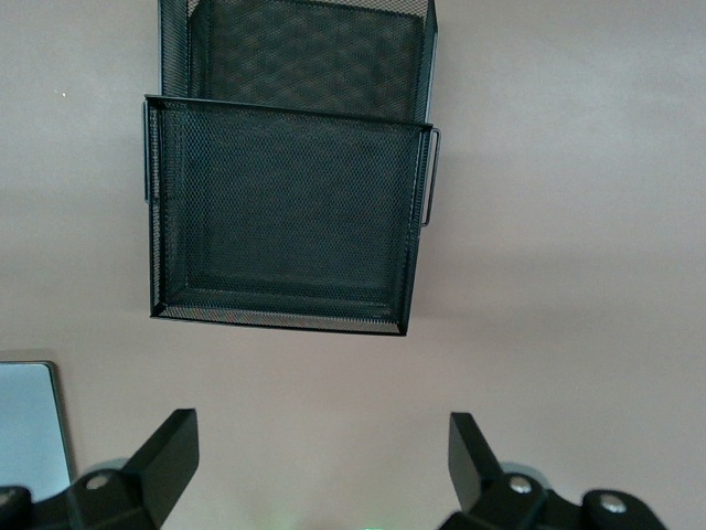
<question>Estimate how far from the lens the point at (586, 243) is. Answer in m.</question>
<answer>0.555 meters.</answer>
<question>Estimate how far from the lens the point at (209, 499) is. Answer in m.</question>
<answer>0.625 meters.</answer>
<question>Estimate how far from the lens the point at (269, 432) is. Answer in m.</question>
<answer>0.602 meters.</answer>
